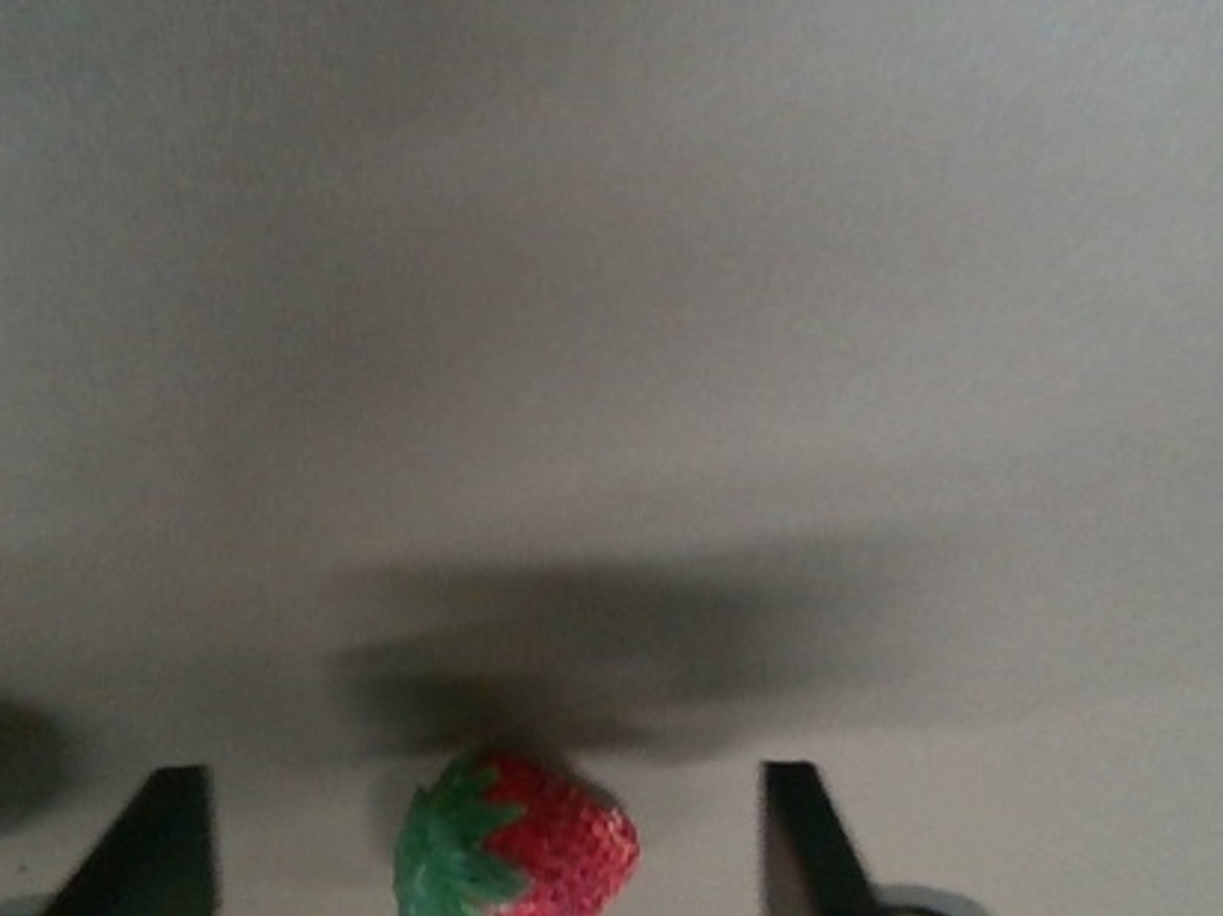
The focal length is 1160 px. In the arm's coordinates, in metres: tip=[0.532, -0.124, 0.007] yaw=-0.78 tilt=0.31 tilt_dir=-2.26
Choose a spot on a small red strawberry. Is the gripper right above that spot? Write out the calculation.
Small red strawberry: at (513, 855)
Spot straight below the gripper: (488, 784)
Offset right in the picture ≈ 0.004 m
Offset up in the picture ≈ -0.006 m
Picture right, in the arm's axes = (cos(yaw), sin(yaw)) = (cos(-0.78), sin(-0.78)) = (0.711, -0.703)
Picture up, in the arm's axes = (-sin(yaw), cos(yaw)) = (0.703, 0.711)
Move = offset right × picture right + offset up × picture up = 0.004 × (0.711, -0.703) + (-0.006) × (0.703, 0.711) = (-0.001, -0.007) m
Target = tip + move = (0.532, -0.124) + (-0.001, -0.007) = (0.531, -0.131) m
Distance to move = √((-0.001)² + (-0.007)²) = 0.007 m
Lined up (within 0.02 m)? 0.007 < 0.02, so yes
